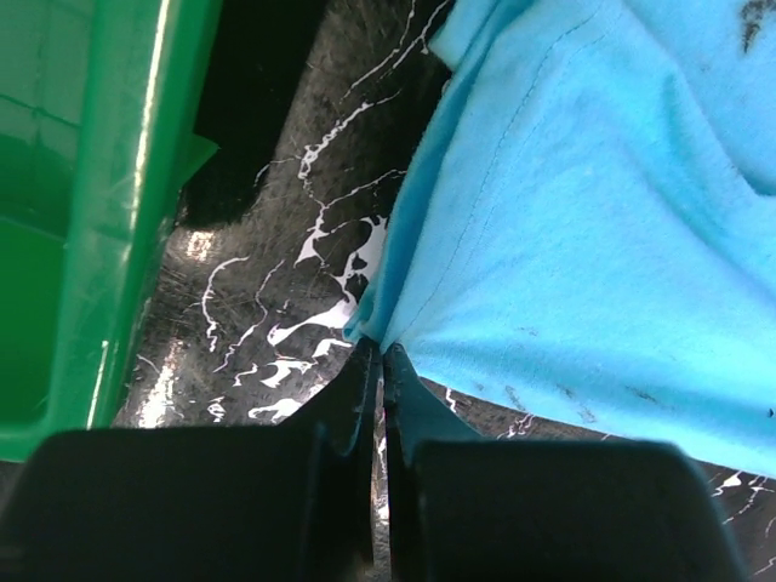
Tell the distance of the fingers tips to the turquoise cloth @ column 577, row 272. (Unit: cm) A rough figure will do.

It's 6 cm.

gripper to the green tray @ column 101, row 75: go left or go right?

Should be left.

